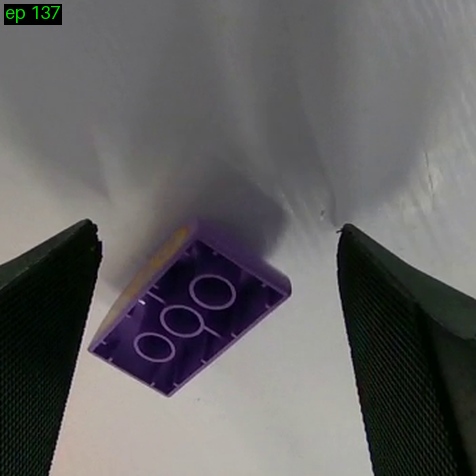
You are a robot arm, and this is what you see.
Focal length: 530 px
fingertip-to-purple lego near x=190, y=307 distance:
0.9 inches
